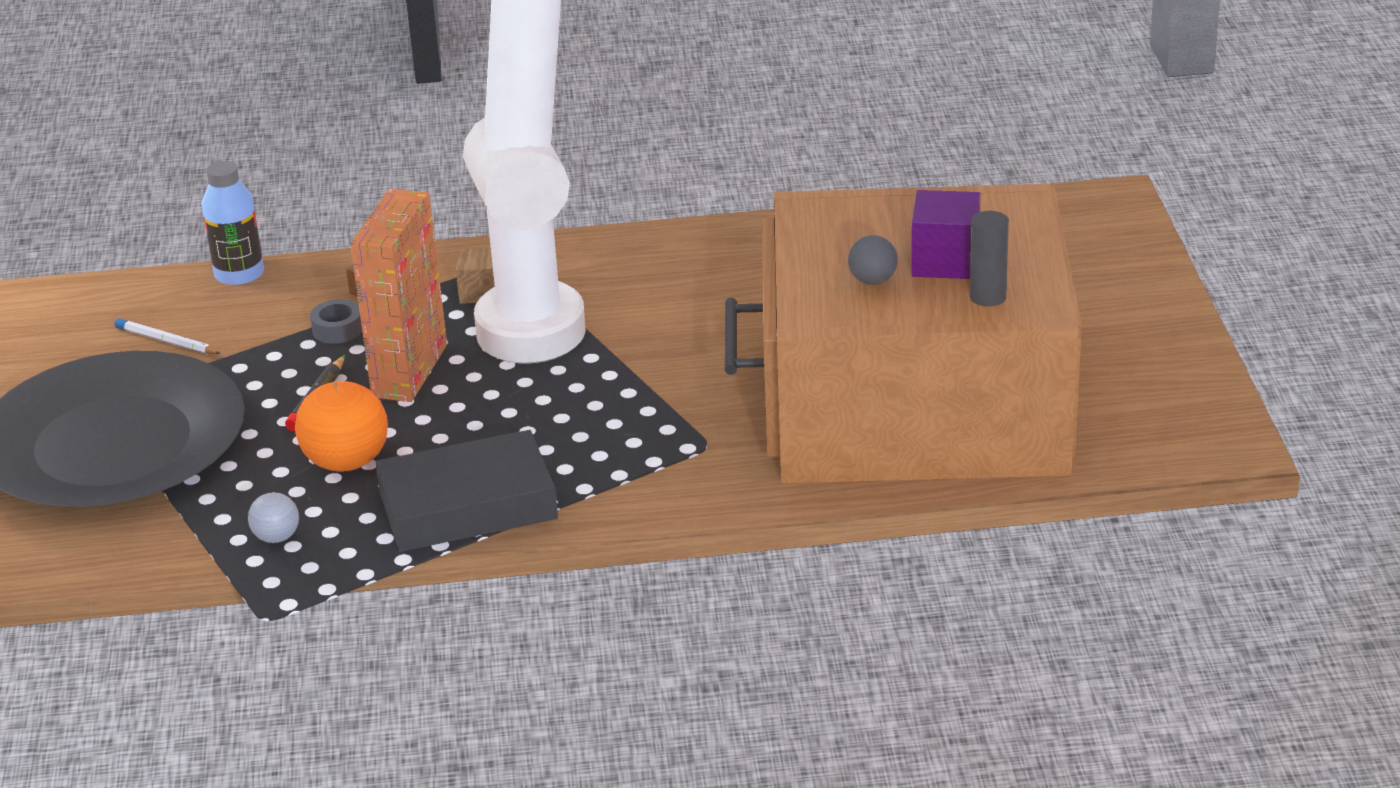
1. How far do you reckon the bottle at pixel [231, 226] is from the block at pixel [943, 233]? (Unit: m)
0.74
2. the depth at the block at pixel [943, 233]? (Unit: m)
2.22
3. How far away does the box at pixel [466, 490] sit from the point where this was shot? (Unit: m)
2.22
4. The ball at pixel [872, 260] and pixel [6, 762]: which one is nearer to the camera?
ball at pixel [872, 260]
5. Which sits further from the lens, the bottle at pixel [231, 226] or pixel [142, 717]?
pixel [142, 717]
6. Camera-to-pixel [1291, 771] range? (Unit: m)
2.99
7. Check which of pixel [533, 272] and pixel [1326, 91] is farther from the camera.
pixel [1326, 91]
